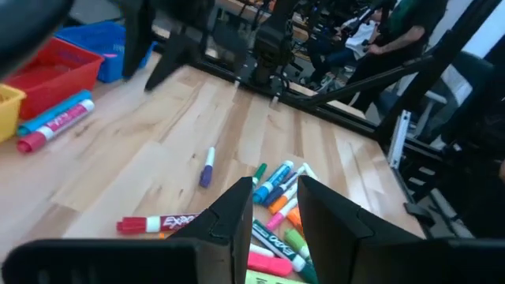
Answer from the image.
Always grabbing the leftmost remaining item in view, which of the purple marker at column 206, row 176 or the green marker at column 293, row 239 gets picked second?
The green marker
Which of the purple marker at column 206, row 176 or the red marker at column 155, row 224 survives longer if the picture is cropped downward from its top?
The red marker
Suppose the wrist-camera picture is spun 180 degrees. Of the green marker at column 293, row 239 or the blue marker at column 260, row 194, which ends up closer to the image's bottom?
The blue marker
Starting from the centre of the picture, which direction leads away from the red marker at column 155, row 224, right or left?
Right
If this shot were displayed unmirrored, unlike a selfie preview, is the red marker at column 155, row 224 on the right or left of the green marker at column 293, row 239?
Left
